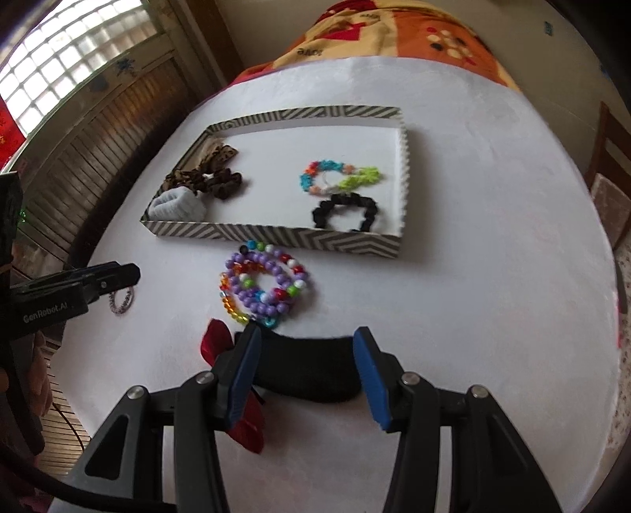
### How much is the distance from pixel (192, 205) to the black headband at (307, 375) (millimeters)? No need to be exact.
233

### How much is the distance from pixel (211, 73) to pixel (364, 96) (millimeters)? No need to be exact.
636

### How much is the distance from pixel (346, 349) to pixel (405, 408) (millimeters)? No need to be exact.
90

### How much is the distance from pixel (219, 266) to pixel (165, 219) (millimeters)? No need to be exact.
106

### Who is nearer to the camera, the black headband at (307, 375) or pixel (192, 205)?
black headband at (307, 375)

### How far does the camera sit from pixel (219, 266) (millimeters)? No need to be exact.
250

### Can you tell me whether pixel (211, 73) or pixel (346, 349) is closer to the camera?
pixel (346, 349)

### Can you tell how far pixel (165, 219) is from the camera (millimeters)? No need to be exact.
266

